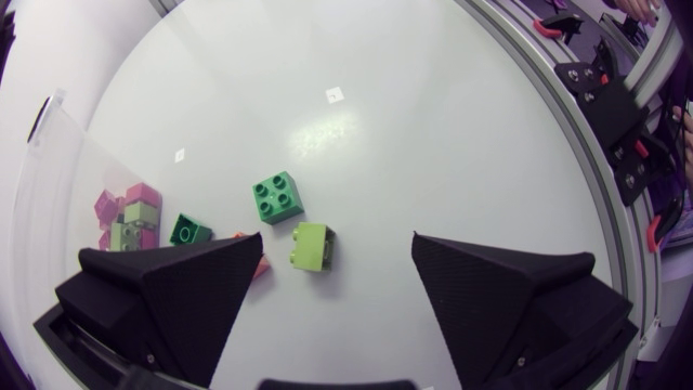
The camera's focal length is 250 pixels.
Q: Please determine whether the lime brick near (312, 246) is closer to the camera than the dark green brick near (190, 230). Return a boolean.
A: True
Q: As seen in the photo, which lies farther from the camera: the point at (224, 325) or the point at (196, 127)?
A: The point at (196, 127).
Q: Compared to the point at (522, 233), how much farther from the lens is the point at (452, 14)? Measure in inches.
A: Looks like 4.2 inches.
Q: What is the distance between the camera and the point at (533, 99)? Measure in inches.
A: 7.6 inches or so.
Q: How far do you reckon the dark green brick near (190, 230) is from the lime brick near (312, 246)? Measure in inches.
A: It's about 4.8 inches.
